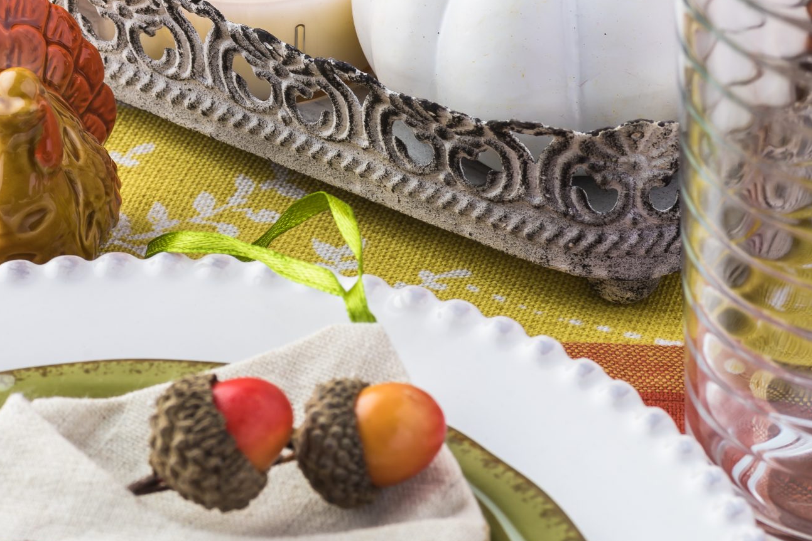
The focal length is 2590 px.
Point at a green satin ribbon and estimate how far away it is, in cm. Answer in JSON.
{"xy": [286, 262], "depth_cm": 53.0}
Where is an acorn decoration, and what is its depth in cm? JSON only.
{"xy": [259, 435], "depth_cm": 45.5}
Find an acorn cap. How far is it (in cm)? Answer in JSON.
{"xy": [199, 449], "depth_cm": 45.0}
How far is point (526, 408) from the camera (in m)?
0.494
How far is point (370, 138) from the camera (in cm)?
61.6
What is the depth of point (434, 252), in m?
0.628
